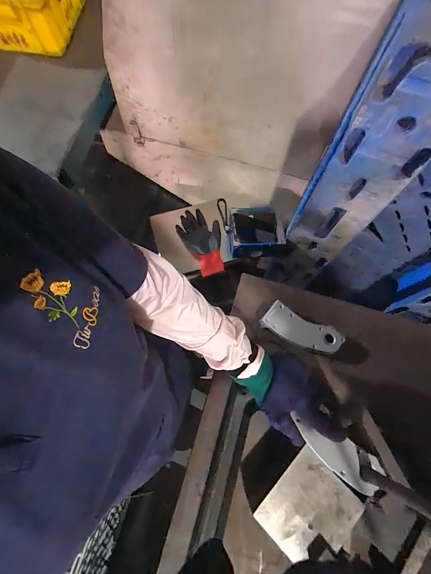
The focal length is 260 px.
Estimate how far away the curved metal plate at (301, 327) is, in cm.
59.7
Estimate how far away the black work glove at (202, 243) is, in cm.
80.6
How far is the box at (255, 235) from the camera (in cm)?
79.1
